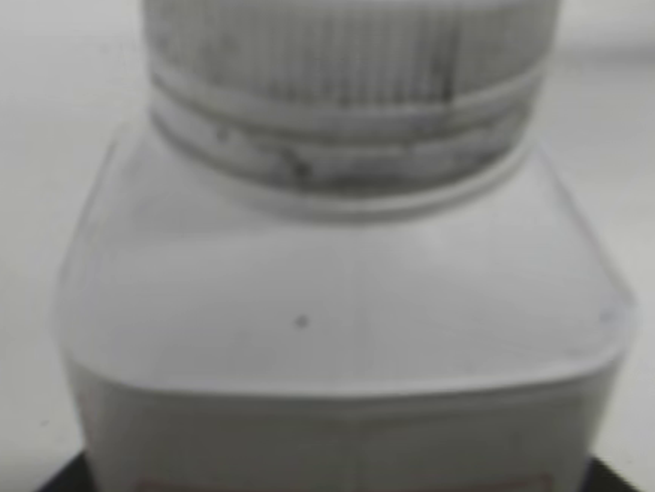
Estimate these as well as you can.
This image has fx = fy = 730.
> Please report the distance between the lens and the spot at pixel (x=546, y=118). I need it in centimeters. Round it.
The spot at pixel (x=546, y=118) sits about 31 cm away.
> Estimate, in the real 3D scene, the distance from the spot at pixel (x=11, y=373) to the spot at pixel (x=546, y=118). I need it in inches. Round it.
My estimate is 9 in.
